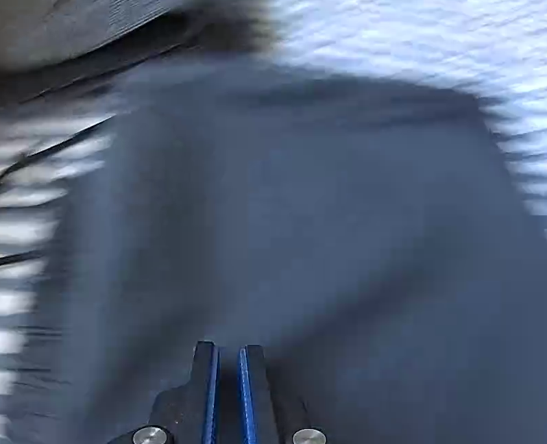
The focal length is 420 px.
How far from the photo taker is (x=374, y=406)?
0.621ft

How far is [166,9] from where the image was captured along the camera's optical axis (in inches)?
11.60

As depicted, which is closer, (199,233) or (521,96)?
(199,233)

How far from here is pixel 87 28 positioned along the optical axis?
0.942 ft

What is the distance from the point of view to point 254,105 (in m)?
0.287

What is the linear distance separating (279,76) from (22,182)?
0.652 ft

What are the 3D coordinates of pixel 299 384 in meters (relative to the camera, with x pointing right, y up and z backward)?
(0.014, -0.077, -0.194)

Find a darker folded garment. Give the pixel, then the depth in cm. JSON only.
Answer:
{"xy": [75, 9], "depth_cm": 30.2}

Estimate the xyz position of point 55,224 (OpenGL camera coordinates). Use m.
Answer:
(-0.133, 0.000, -0.238)

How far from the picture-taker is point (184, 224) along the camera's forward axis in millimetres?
234

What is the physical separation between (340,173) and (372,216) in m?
0.036

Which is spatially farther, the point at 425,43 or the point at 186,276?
the point at 425,43

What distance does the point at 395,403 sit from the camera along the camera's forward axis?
7.48 inches

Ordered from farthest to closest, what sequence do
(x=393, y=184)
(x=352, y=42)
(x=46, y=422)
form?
1. (x=352, y=42)
2. (x=393, y=184)
3. (x=46, y=422)

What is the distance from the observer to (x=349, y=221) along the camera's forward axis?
0.241 meters

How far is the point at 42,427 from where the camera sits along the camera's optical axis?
17.4cm

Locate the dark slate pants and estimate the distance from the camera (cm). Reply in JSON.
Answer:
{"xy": [295, 223], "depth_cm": 23.9}

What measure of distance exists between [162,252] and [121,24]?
0.190 metres
